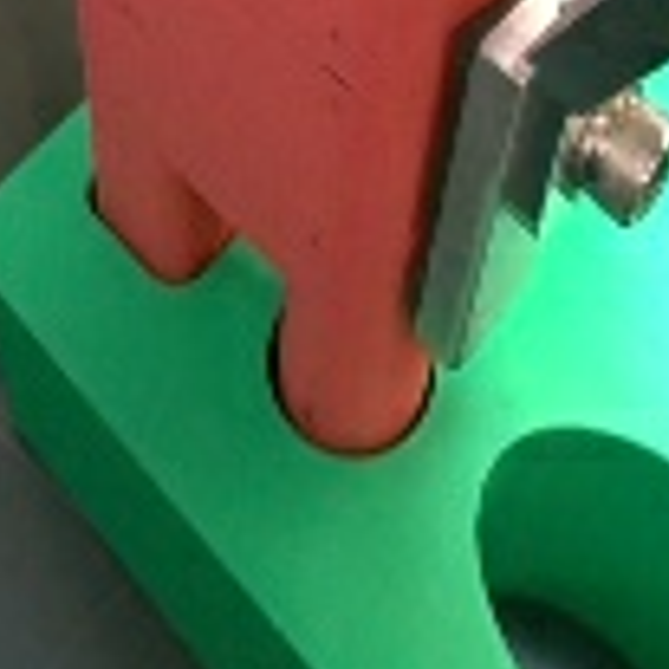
viewer distance to pixel (42,399) (metres) = 0.183
depth excess of pixel (94,405) over pixel (353,230) (metres) = 0.030
proximity winner pixel (22,29) vs pixel (263,542) = pixel (263,542)
depth to pixel (548,250) (metres) = 0.176
pixel (48,496) depth value (metres) = 0.205
pixel (22,29) to pixel (548,250) dist (metres) = 0.120
